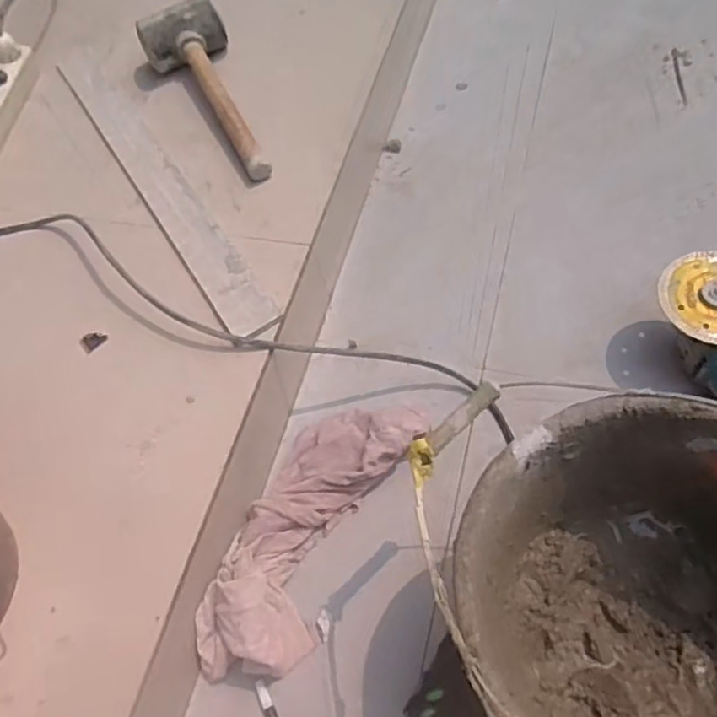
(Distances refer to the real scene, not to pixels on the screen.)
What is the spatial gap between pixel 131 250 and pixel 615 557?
569 millimetres

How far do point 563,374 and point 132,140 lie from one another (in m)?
0.581

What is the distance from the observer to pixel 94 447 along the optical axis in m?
0.592

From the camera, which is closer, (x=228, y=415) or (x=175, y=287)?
(x=228, y=415)

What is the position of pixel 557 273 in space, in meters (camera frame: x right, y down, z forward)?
(0.226, -0.096, 0.727)

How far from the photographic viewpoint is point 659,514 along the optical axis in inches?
20.70

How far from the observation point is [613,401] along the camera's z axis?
1.416 feet

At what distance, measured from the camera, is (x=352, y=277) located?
761 mm

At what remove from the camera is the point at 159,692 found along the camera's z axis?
55.6 cm

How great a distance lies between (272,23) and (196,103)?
20.1cm

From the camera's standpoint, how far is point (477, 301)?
28.75 inches

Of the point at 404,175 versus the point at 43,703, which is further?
the point at 404,175

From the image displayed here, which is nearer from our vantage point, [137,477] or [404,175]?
[137,477]

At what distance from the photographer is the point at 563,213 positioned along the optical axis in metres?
0.766

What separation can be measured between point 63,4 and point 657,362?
3.200 feet

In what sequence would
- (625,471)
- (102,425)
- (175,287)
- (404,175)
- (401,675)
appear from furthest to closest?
1. (404,175)
2. (175,287)
3. (102,425)
4. (401,675)
5. (625,471)

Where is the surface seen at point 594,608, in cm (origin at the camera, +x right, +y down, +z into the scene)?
(19.5, 20.7, 52.8)

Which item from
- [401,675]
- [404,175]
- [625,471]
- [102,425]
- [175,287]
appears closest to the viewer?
[625,471]

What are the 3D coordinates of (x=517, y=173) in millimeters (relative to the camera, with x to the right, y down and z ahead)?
(201, -235, 809)

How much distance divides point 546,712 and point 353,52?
0.783 m

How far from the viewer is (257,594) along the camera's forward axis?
526 millimetres

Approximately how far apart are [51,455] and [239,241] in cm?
27.7

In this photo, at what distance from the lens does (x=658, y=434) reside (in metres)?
0.440
